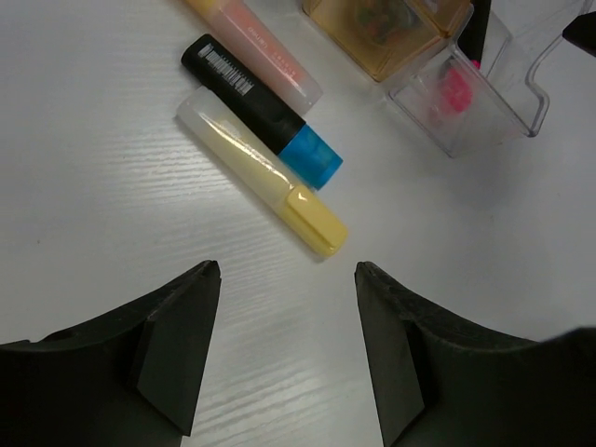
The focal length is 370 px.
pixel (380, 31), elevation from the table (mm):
31
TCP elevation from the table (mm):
56
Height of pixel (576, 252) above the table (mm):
0
